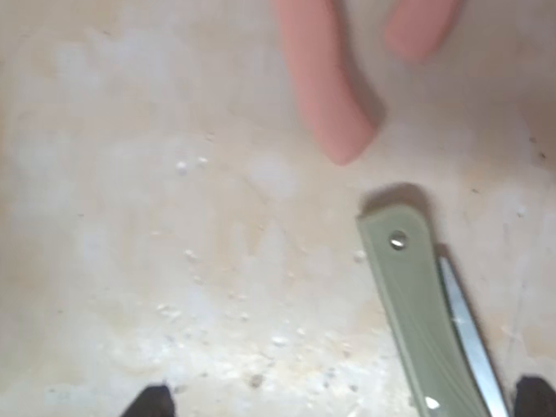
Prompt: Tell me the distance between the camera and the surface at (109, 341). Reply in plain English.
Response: I'd estimate 0.221 m.

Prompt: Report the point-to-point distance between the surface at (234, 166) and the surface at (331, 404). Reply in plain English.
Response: I'd say 0.083 m.

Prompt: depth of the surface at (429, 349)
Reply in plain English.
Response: The depth is 0.182 m.

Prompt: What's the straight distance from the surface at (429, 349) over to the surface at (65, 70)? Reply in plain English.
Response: About 0.158 m apart.

